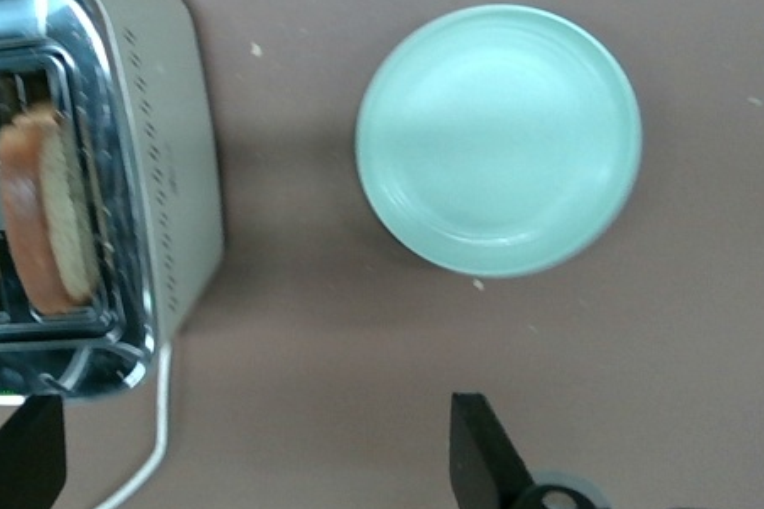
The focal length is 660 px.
If the gripper pushed the toaster sideways away from itself, which way would the toaster slide, left or right, from the camera's view? Answer: left
Does the right side of the frame lie nearer to the toaster than the left side does? Answer: no
